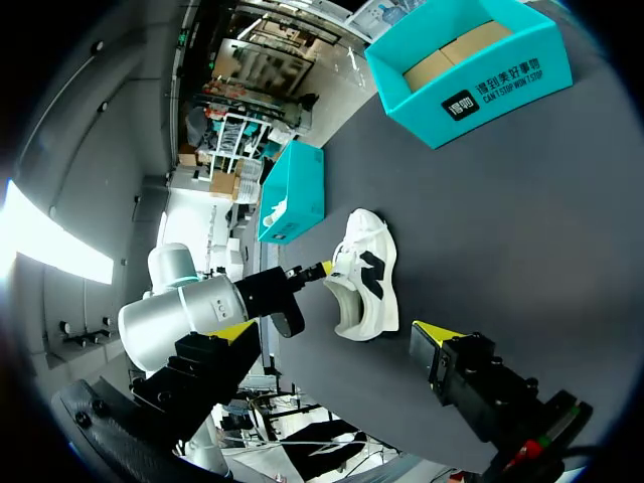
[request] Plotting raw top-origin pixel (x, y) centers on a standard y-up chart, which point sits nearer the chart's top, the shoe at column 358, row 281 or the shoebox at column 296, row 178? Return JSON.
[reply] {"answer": "the shoe"}
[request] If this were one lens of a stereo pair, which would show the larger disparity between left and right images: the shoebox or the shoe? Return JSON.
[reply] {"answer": "the shoe"}
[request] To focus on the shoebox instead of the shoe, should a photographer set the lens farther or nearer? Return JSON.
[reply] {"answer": "farther"}
